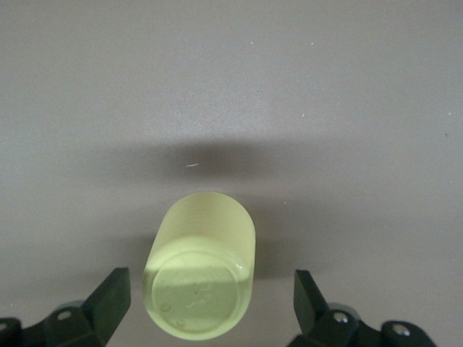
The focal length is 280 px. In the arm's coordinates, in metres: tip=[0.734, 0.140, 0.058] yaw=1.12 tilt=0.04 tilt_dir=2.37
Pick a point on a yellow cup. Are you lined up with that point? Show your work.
Yellow cup: pixel (200, 264)
Where the gripper would land: (214, 276)
Gap right in the picture ≈ -0.006 m
Gap up in the picture ≈ 0.018 m
Picture right, in the arm's axes = (cos(yaw), sin(yaw)) = (cos(1.12), sin(1.12)) = (0.436, 0.900)
Picture up, in the arm's axes = (-sin(yaw), cos(yaw)) = (-0.900, 0.436)
Move = gap right * picture right + gap up * picture up = -0.006 * (0.436, 0.900) + 0.018 * (-0.900, 0.436) = (-0.019, 0.002) m
New position = tip + move = (0.734, 0.140) + (-0.019, 0.002) = (0.715, 0.142) m
Distance to move = sqrt((-0.019)^2 + 0.002^2) = 0.019 m
Lined up (within 0.02 m)? 0.019 < 0.02, so yes
